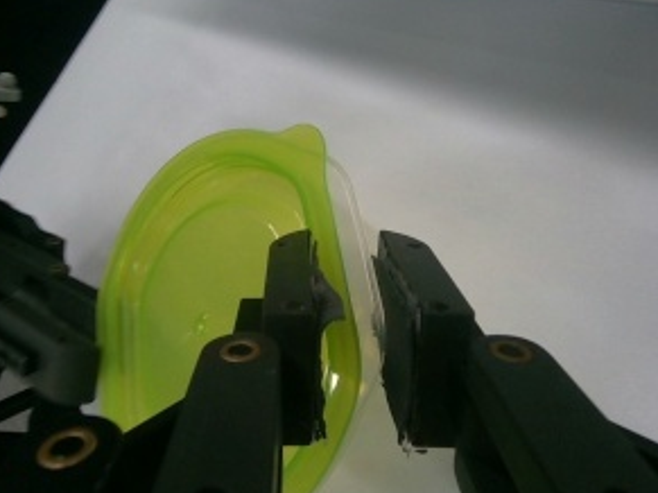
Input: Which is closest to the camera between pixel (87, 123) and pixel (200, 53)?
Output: pixel (200, 53)
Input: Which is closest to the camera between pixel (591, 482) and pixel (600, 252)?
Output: pixel (591, 482)
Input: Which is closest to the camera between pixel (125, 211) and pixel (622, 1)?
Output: pixel (622, 1)
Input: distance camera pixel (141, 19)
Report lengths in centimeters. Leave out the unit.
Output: 38.5
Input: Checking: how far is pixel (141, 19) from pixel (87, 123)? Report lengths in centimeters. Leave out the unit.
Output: 9.5
